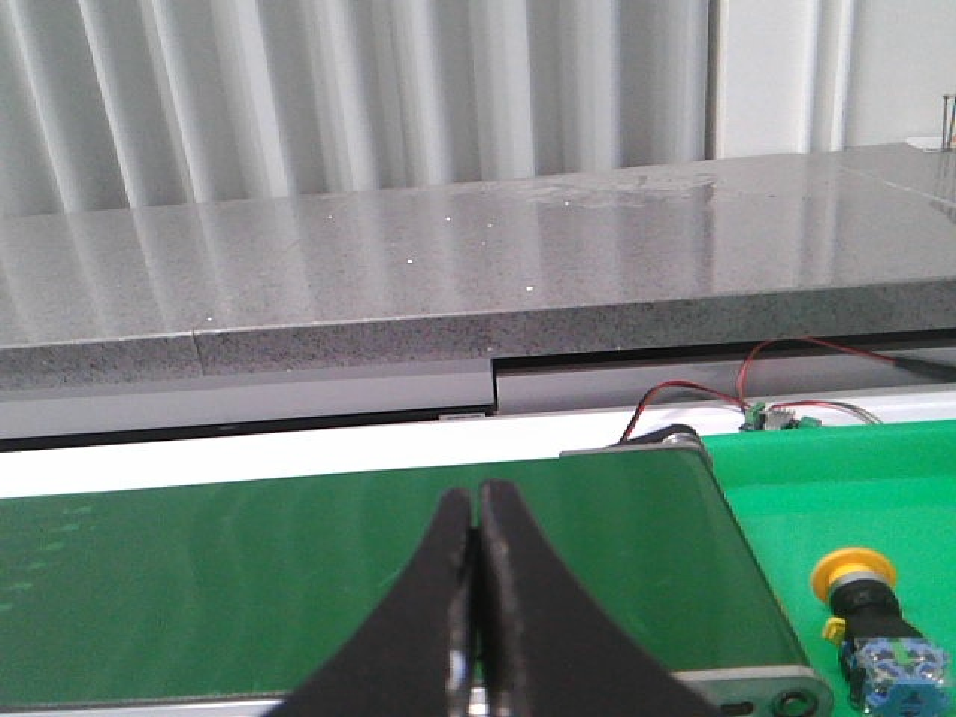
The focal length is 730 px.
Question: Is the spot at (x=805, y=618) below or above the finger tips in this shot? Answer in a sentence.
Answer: The spot at (x=805, y=618) appears below the finger tips in the shot.

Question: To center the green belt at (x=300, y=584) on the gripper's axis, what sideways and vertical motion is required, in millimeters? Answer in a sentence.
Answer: Go 80 millimeters to the left and 143 millimeters down.

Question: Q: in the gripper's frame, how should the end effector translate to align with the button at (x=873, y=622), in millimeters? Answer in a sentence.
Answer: I'd say 172 millimeters to the right and 160 millimeters down.

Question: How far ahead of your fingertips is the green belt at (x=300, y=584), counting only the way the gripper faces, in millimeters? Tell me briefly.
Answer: About 167 millimeters, forward only.

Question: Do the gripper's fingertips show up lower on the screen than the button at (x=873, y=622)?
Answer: No.

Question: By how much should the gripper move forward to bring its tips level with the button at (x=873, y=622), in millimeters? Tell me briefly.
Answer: Looks like 166 millimeters.

